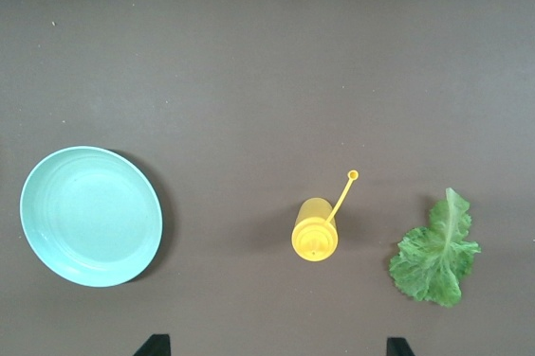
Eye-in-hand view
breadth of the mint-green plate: 196 millimetres
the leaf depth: 503 millimetres
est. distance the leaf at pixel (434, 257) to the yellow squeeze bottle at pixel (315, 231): 219 millimetres
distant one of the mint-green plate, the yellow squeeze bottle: the mint-green plate
